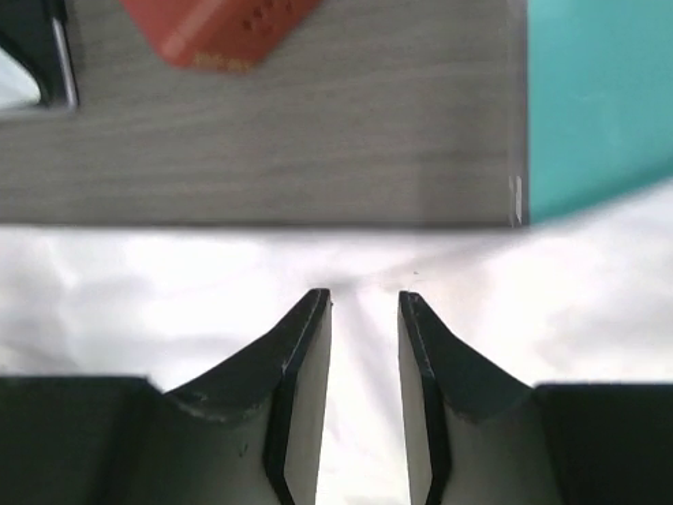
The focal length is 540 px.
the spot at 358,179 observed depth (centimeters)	23.6
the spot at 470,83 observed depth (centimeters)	20.6
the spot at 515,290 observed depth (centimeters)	21.5
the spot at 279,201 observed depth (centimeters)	25.5
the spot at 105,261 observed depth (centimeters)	30.9
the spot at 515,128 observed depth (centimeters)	20.3
